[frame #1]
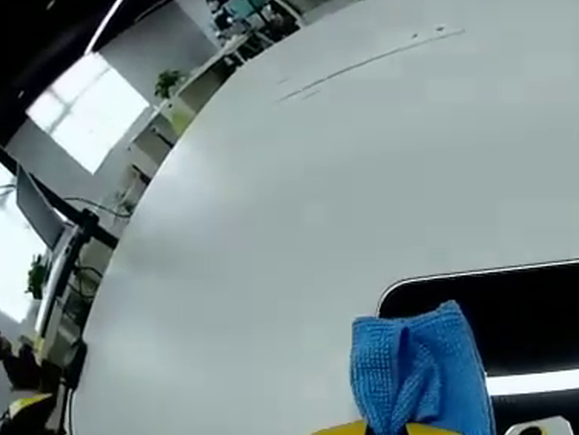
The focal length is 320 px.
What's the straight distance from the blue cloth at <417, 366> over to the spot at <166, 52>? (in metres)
approx 5.84 meters
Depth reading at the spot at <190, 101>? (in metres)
3.68 meters.
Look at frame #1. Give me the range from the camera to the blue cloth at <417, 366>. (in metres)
0.10 meters.
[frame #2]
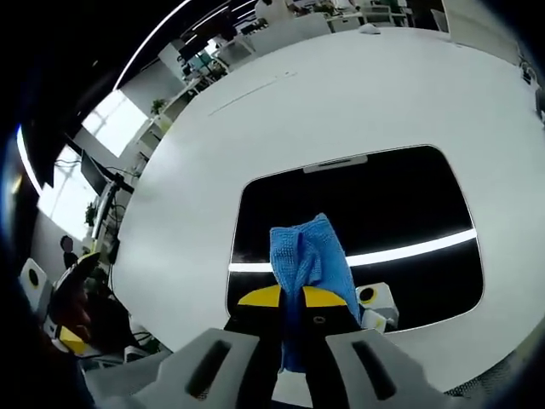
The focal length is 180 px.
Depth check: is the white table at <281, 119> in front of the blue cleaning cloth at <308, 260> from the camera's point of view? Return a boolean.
False
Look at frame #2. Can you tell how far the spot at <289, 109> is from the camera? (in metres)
The depth is 0.27 meters.
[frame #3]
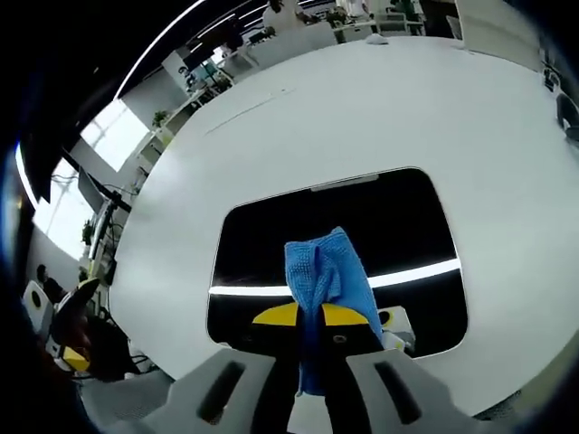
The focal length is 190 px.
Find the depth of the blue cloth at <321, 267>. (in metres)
Close to 0.12 meters.
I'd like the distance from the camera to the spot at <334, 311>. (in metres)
I'd estimate 0.09 meters.
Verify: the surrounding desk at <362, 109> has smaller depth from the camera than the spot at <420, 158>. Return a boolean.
False
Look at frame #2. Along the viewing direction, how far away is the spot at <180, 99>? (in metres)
That's 3.00 meters.
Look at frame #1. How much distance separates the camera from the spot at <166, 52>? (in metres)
Estimated at 4.68 meters.
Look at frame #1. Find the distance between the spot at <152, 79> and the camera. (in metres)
About 4.68 meters from the camera.
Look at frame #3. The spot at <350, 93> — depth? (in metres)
The depth is 0.27 meters.
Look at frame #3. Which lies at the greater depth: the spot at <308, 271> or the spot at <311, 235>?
It would be the spot at <311, 235>.
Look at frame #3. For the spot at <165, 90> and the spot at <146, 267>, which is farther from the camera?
The spot at <165, 90> is further.
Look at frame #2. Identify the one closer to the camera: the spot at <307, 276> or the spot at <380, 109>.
Closer: the spot at <307, 276>
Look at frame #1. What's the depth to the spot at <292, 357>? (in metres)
Depth: 0.17 meters.
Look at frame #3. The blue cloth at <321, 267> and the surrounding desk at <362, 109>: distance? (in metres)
My estimate is 0.24 meters.
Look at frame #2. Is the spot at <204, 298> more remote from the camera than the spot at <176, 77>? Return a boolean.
False
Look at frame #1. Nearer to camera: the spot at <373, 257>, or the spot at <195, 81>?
The spot at <373, 257> is closer to the camera.
